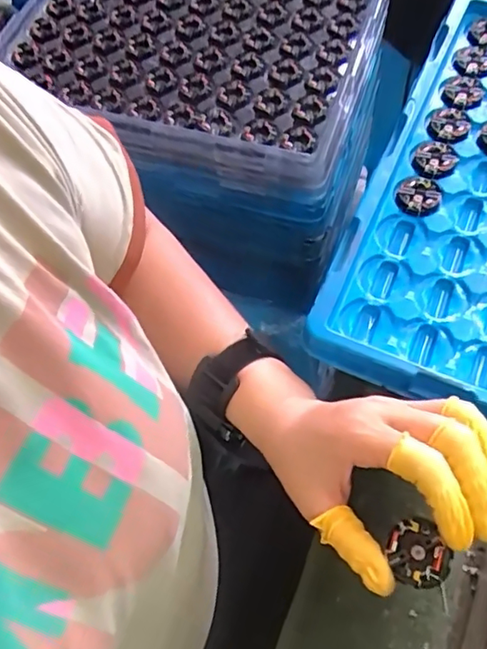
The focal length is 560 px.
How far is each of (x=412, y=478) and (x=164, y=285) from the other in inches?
8.63

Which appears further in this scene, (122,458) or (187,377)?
(187,377)

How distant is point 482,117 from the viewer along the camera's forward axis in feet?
1.49

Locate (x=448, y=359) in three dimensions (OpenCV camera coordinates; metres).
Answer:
(0.134, 0.023, 0.367)

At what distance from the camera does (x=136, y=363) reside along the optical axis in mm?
322

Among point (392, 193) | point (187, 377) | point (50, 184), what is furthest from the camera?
point (392, 193)

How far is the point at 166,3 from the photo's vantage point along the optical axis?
2.039 ft

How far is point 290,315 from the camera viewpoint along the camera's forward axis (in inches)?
28.34

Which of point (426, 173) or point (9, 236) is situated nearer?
point (9, 236)

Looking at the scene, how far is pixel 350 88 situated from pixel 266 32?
11.4 centimetres

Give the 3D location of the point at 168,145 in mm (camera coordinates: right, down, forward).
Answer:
(-71, -171, 532)

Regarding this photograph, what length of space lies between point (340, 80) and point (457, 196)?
7.48 inches

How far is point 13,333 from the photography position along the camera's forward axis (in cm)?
23.2

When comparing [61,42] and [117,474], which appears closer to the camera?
[117,474]

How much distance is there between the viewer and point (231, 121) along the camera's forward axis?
0.53 m

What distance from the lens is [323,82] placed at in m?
0.54

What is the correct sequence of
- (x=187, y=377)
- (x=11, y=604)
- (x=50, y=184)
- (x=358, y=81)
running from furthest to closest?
(x=358, y=81)
(x=187, y=377)
(x=50, y=184)
(x=11, y=604)

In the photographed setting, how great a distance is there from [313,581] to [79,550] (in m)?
0.14

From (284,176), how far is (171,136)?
11.4 centimetres

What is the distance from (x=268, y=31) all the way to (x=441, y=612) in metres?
0.55

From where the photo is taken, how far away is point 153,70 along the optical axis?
569 millimetres

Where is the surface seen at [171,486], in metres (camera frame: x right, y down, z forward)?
(-0.039, 0.087, 0.299)

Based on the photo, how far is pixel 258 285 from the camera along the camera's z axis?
0.69m
